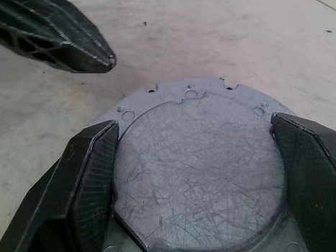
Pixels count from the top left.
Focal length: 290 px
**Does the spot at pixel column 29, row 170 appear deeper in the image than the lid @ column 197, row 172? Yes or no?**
yes

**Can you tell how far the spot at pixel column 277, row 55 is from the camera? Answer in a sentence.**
From the viewpoint of this photo, the spot at pixel column 277, row 55 is 20.3 centimetres away.

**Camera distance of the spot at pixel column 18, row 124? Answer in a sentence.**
The camera sees the spot at pixel column 18, row 124 at a depth of 16.4 centimetres.

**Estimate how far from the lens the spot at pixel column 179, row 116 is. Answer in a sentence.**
Seen from the camera, the spot at pixel column 179, row 116 lies at a depth of 10.4 centimetres.

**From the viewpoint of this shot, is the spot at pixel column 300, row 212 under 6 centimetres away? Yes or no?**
no

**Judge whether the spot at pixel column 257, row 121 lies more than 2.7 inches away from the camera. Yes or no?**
yes

